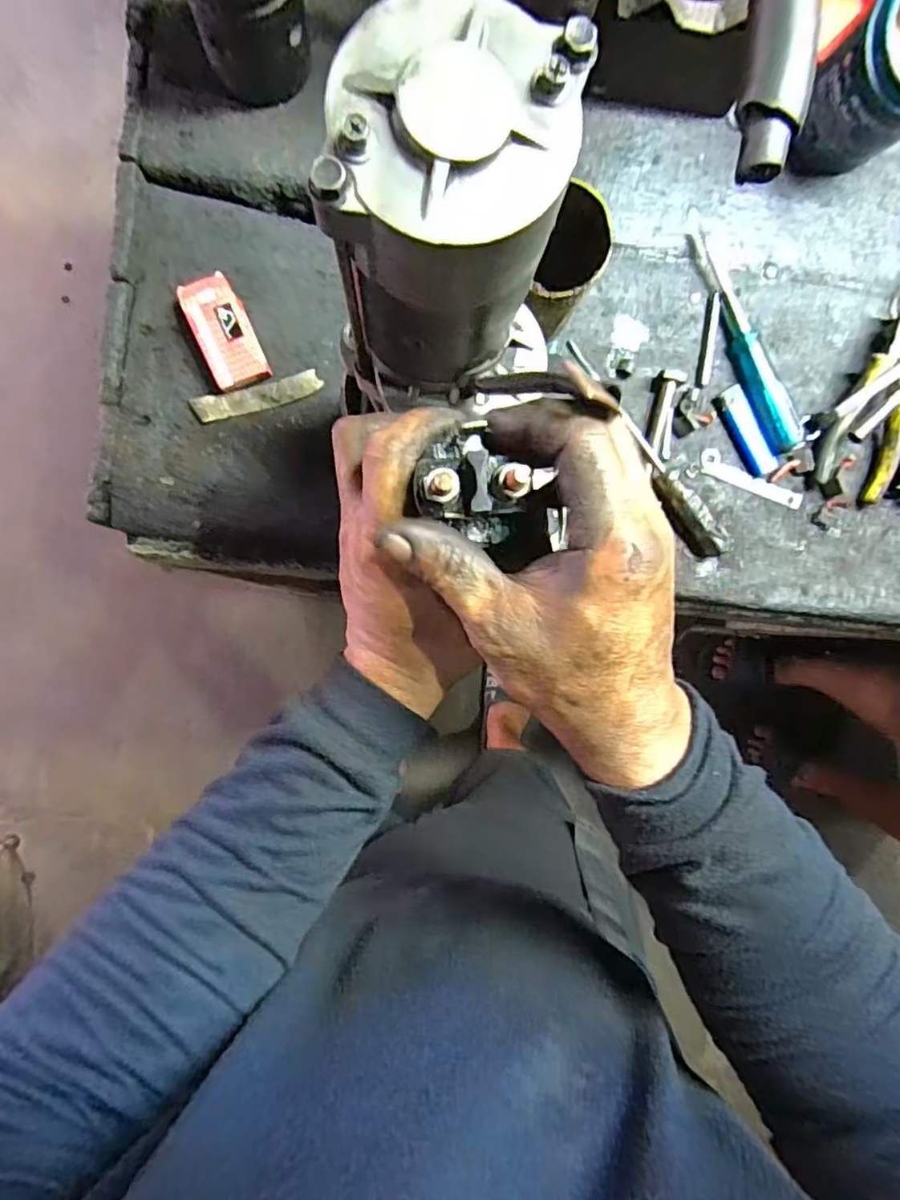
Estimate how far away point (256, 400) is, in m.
0.485
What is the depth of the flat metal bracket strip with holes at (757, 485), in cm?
52.4
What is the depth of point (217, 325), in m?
0.462
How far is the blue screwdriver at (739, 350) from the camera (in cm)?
50.2
